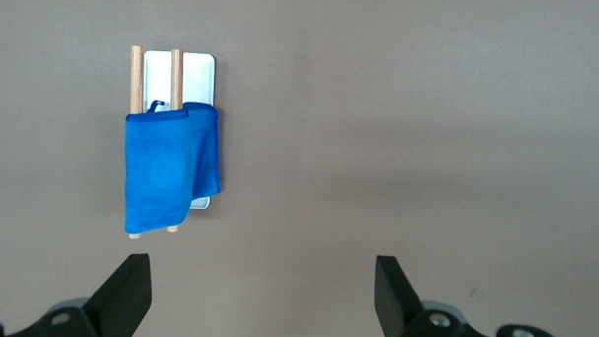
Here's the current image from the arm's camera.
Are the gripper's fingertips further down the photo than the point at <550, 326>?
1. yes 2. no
2. no
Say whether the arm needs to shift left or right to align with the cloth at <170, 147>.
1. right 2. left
2. left
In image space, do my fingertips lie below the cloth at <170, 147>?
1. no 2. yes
2. yes
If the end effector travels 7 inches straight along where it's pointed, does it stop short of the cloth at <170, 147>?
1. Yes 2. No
1. Yes
